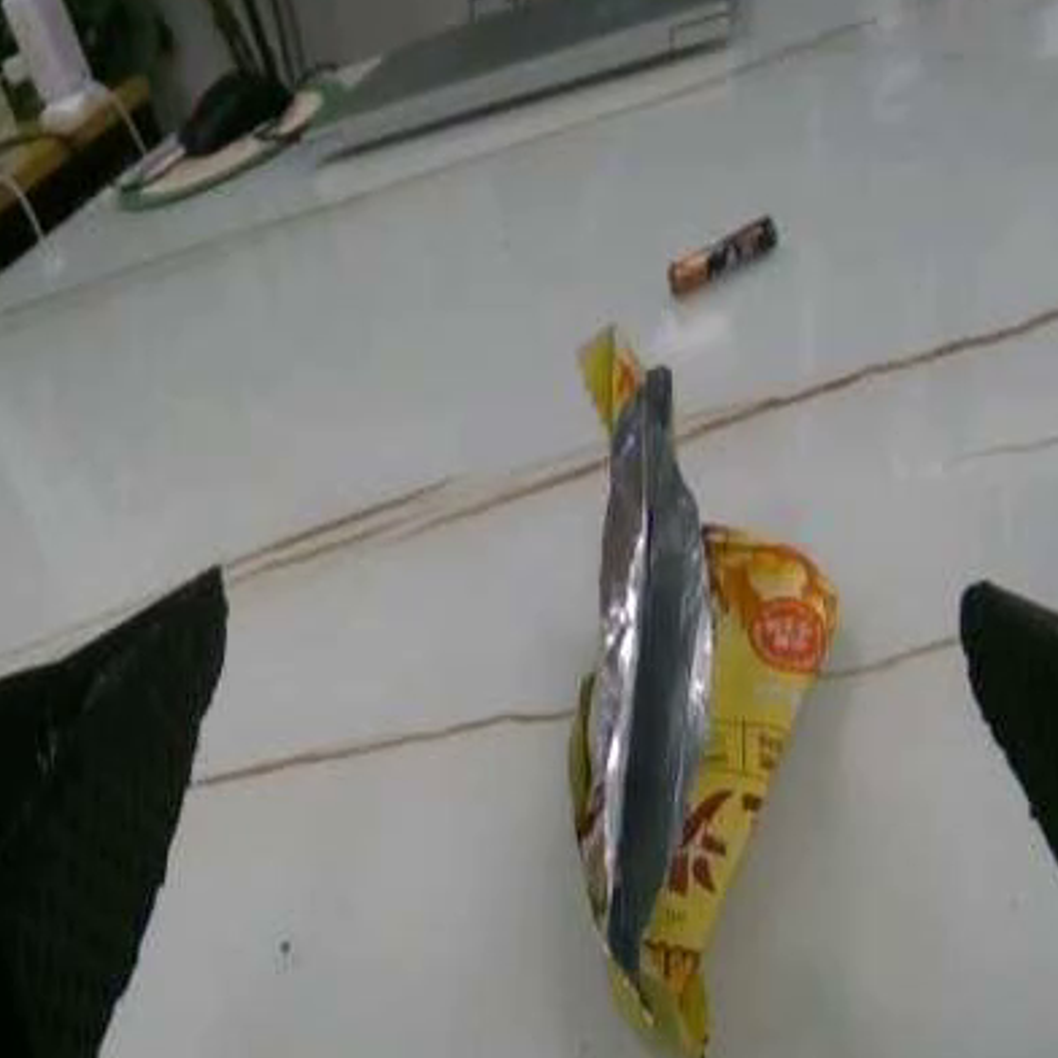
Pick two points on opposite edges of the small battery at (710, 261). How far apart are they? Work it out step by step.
Real span ≈ 4.3 cm
Edge pixels: (670, 282), (776, 229)
Span in the image = √((776 − 670)² + (282 − 229)²) = 119 px
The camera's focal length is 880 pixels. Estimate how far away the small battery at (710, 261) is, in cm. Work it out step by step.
Distance = focal length × real span ÷ span in the image = 880 × 4.3 ÷ 119 = 31.8 cm
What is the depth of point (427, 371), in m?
0.358
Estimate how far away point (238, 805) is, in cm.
23.0
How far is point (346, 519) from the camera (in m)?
0.305
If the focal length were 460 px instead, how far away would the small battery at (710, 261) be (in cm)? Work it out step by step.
Distance = focal length × real span ÷ span in the image = 460 × 4.3 ÷ 119 = 16.6 cm
